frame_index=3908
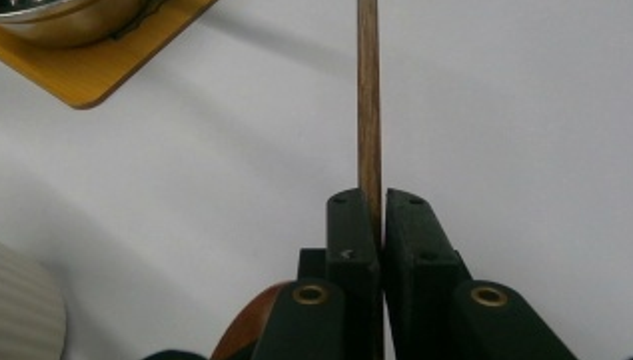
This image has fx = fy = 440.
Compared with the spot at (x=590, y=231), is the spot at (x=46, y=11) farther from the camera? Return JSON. {"answer": true}
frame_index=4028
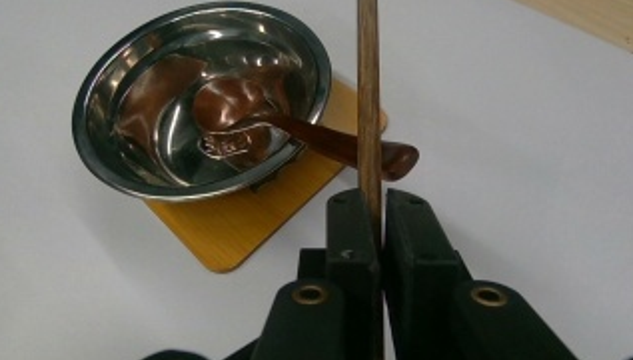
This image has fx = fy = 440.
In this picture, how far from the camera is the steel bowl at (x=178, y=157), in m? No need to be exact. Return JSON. {"answer_m": 0.27}
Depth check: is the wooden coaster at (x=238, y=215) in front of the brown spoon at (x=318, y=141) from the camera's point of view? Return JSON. {"answer": false}
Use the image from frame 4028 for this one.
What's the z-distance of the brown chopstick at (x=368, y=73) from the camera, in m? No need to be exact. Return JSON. {"answer_m": 0.12}
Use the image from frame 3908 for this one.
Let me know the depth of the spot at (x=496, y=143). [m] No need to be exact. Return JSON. {"answer_m": 0.20}
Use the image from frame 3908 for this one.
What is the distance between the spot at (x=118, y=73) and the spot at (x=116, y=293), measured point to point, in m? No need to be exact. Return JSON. {"answer_m": 0.13}
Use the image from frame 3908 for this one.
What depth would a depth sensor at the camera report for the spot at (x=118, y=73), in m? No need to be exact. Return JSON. {"answer_m": 0.25}
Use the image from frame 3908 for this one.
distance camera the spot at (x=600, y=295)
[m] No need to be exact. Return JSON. {"answer_m": 0.16}
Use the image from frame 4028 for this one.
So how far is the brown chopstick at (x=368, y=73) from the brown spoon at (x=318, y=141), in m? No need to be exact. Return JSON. {"answer_m": 0.07}
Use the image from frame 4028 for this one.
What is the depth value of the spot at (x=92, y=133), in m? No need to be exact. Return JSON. {"answer_m": 0.23}
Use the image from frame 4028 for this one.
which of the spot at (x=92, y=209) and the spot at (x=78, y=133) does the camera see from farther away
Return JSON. {"answer": "spot at (x=92, y=209)"}
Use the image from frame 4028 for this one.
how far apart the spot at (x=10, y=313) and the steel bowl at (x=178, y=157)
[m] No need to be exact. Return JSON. {"answer_m": 0.12}
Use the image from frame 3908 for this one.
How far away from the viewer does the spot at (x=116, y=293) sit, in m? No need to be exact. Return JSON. {"answer_m": 0.19}
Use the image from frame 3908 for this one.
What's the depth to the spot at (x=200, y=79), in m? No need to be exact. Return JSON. {"answer_m": 0.25}
